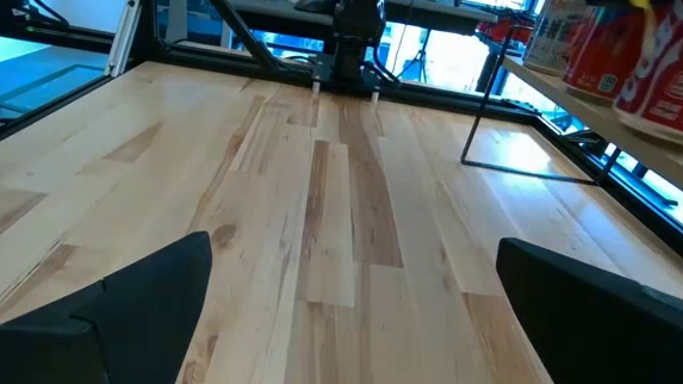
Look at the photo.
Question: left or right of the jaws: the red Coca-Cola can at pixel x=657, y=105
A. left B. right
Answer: B. right

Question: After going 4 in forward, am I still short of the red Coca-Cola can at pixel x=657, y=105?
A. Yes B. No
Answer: A. Yes

